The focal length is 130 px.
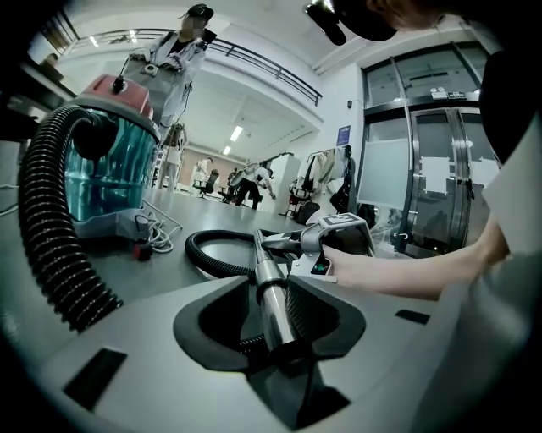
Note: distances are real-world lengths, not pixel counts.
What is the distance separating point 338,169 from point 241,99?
272.8 cm

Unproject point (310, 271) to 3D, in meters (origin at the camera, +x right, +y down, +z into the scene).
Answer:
(0.047, 0.067, 0.140)

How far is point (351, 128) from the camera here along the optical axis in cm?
201.9

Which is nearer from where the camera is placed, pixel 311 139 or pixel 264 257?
pixel 264 257

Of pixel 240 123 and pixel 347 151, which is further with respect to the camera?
pixel 240 123

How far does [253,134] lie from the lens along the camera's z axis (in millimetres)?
4253

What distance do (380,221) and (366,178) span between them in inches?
42.72

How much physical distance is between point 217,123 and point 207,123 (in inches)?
14.95

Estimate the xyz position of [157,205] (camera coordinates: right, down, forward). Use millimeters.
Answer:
(-805, -67, 743)

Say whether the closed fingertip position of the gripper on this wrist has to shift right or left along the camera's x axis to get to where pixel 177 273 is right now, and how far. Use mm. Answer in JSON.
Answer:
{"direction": "left", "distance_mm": 220}

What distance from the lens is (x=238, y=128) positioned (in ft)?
11.06

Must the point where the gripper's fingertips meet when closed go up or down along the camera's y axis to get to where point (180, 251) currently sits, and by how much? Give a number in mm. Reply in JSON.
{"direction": "down", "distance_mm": 59}

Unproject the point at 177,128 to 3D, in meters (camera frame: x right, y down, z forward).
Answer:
(-1.777, -1.661, 1.872)

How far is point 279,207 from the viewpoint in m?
3.20

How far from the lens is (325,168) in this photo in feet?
6.33

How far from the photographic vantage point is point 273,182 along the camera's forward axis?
346.5cm

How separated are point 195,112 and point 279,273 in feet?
16.06

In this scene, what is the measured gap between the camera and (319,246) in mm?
164

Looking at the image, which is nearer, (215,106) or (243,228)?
(243,228)

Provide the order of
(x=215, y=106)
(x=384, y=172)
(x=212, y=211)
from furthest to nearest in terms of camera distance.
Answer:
1. (x=215, y=106)
2. (x=384, y=172)
3. (x=212, y=211)

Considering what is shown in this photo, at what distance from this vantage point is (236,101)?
2.53m

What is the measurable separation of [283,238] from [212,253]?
275 millimetres

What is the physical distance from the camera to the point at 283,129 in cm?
357.5

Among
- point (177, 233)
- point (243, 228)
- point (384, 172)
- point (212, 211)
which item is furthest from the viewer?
point (384, 172)

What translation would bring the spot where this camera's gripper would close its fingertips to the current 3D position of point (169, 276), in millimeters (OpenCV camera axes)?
(-228, 82, 115)

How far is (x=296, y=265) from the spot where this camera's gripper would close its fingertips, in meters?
0.06

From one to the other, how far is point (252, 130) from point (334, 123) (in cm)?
271.5
